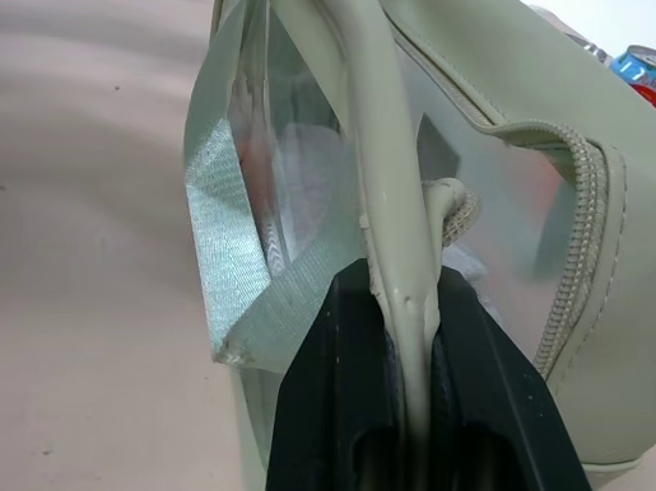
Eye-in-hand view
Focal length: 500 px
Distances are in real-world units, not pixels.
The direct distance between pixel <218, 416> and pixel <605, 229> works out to 153 mm.
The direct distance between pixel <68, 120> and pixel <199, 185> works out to 172 mm.
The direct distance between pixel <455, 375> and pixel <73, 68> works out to 377 mm.
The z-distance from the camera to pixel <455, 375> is 62 mm.
